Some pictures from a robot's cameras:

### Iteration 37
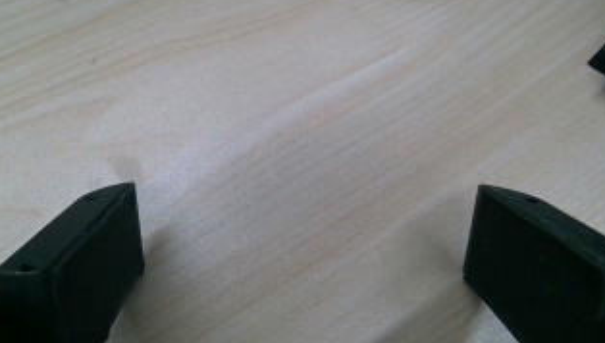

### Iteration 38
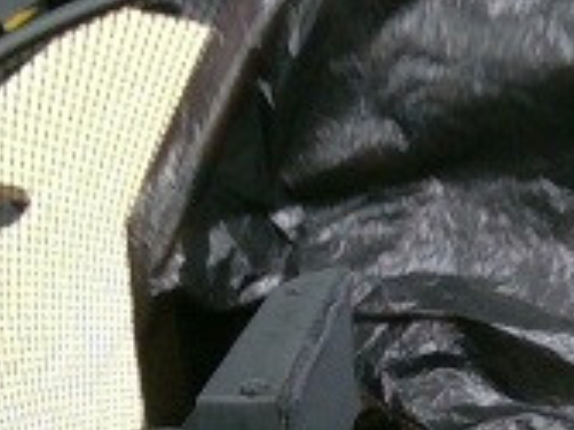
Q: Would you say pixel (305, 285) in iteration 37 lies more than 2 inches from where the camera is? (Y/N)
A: Y
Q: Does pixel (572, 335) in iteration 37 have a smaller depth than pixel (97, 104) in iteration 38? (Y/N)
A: Y
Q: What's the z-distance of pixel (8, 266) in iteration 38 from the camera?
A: approx. 21.5 inches
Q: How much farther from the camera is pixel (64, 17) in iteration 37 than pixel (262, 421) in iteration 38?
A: 2.6 inches
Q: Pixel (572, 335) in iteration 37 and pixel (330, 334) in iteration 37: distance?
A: approx. 2.1 inches
